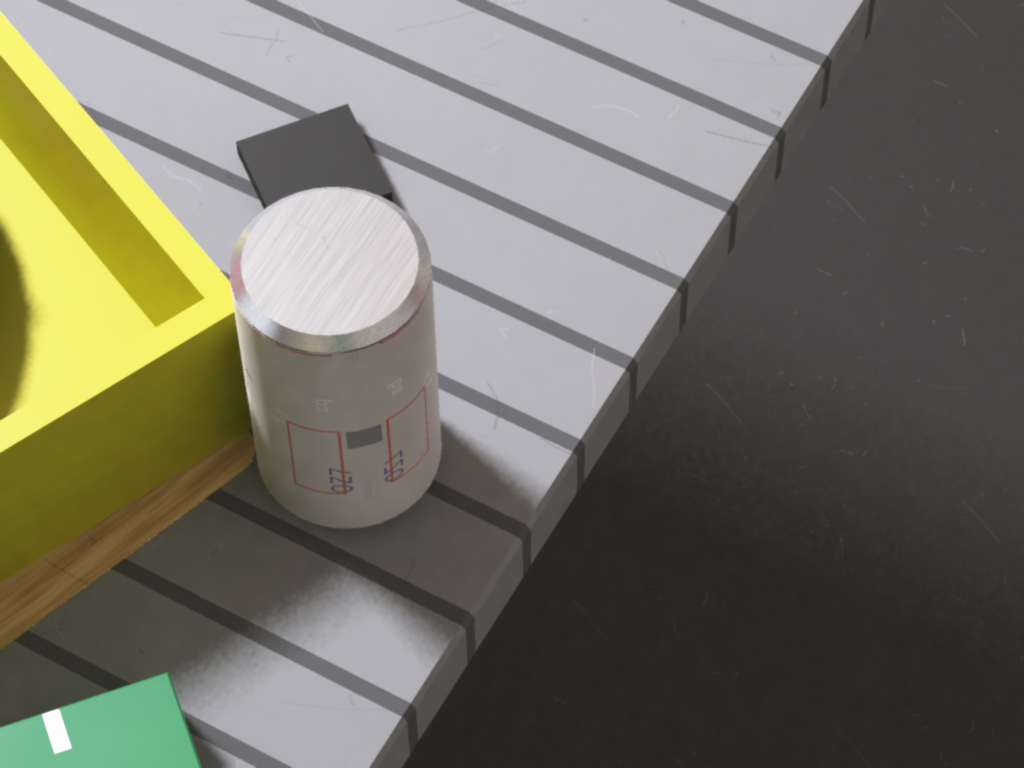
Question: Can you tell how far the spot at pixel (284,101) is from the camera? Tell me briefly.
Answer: Around 118.2cm.

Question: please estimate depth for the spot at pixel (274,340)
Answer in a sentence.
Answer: I'd estimate 98.1cm.

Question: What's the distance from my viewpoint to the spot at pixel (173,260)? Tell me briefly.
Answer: Roughly 105.0cm.

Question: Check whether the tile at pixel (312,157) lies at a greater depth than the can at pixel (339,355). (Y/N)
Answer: Y

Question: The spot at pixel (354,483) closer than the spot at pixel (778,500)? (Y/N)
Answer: Y

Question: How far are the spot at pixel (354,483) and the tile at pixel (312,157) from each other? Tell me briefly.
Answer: Around 16.4cm.

